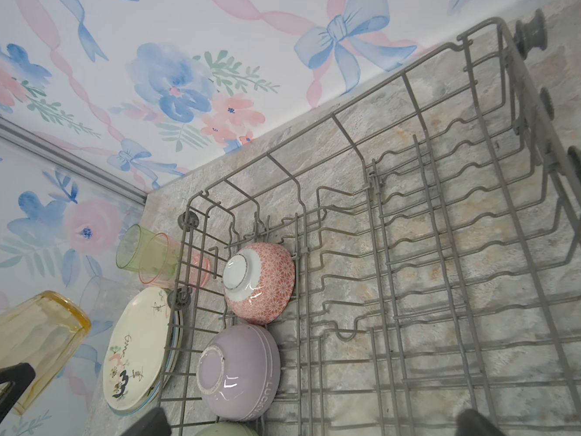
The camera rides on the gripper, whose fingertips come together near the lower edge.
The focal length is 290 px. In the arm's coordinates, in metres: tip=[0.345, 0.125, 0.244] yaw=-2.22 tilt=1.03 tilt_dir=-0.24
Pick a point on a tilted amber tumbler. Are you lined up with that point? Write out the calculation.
Tilted amber tumbler: at (11, 340)
Going straight down, the gripper lands at: (447, 409)
Error right in the picture: about -0.334 m
Error up in the picture: about 0.059 m
Picture right, in the arm's axes = (cos(yaw), sin(yaw)) = (cos(-2.22), sin(-2.22)) = (-0.605, -0.797)
Picture up, in the arm's axes = (-sin(yaw), cos(yaw)) = (0.797, -0.605)
Move = error right * picture right + error up * picture up = -0.334 * (-0.605, -0.797) + 0.059 * (0.797, -0.605) = (0.249, 0.231) m
New position = tip + move = (0.345, 0.125) + (0.249, 0.231) = (0.594, 0.356) m
Length of the move = sqrt(0.249^2 + 0.231^2) = 0.340 m
Lined up (within 0.02 m)? 0.340 >= 0.02, so no
